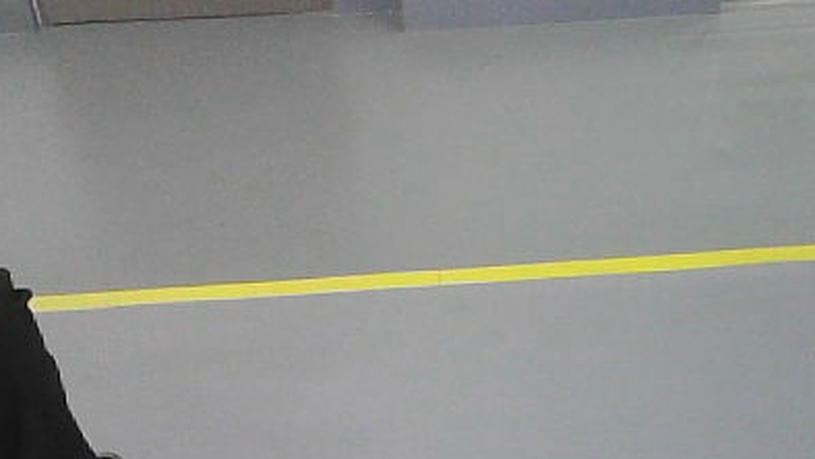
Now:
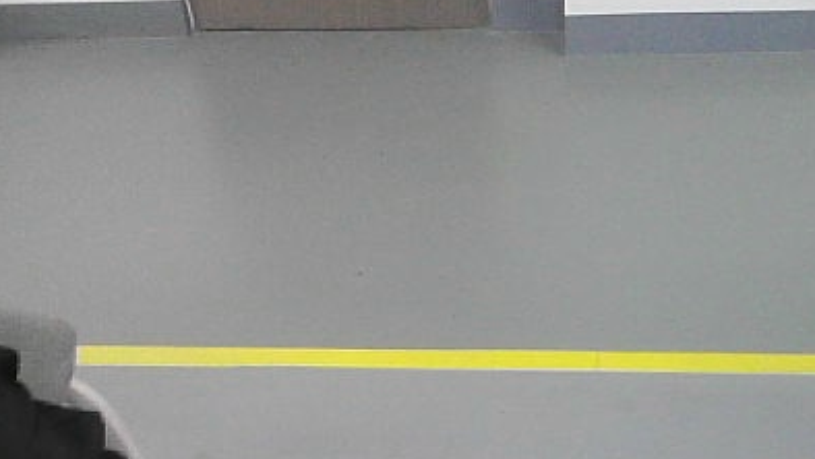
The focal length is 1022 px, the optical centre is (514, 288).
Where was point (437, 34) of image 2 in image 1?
[283, 19]
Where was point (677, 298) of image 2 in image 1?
[508, 223]
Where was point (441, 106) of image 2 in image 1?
[290, 81]
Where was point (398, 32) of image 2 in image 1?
[245, 19]
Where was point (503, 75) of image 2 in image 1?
[348, 52]
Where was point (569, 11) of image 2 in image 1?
out of view
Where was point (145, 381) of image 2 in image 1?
hidden
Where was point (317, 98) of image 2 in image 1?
[170, 80]
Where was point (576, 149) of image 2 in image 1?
[416, 110]
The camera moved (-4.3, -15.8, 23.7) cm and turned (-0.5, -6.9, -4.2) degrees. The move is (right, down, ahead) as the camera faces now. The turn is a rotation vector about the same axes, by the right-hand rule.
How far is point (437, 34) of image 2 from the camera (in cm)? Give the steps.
Match in image 1: (283, 19)
Lens distortion: small
Without the rotation = (283, 19) rotated by (0.5, 6.9, 4.2) degrees = (429, 3)
Disparity in y = 3 - 34 = -31 px
Pixels from centre = 3 - 288 = -285 px
Depth = (focal length * move down - pixels from centre * move ahead) / disparity = (1022 * (-15.8) - (-285) * 23.7) / (-31) = (-16147.6 - (-6754.5)) / (-31) = -9393.1 / (-31) = 303.0 cm
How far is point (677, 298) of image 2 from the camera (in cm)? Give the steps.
Match in image 1: (508, 223)
Lens distortion: small
Without the rotation = (508, 223) rotated by (0.5, 6.9, 4.2) degrees = (637, 218)
Disparity in y = 218 - 298 = -80 px
Pixels from centre = 218 - 288 = -70 px
Depth = (focal length * move down - pixels from centre * move ahead) / disparity = (1022 * (-15.8) - (-70) * 23.7) / (-80) = (-16147.6 - (-1659)) / (-80) = -14488.6 / (-80) = 181.1 cm
